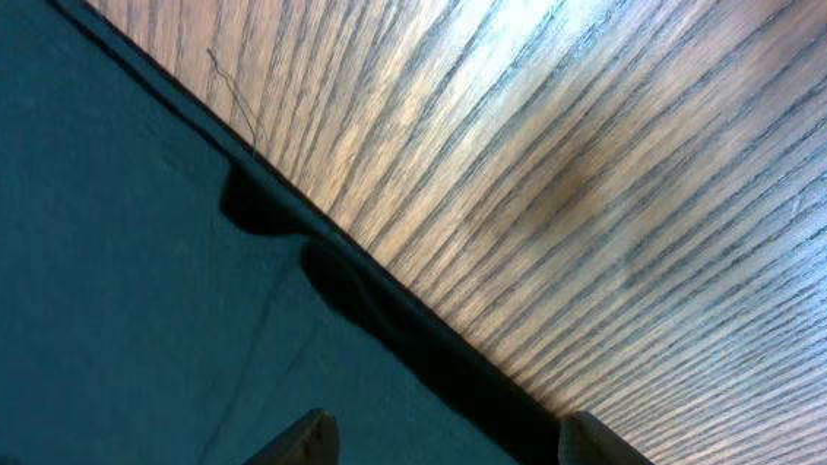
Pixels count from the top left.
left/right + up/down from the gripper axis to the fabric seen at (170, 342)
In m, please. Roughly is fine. The sideways and vertical offset from the gripper's axis to the fabric seen at (170, 342) is 0.14 m to the left and 0.06 m down.
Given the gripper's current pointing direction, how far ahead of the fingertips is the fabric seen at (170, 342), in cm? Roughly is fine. Looks like 12 cm.
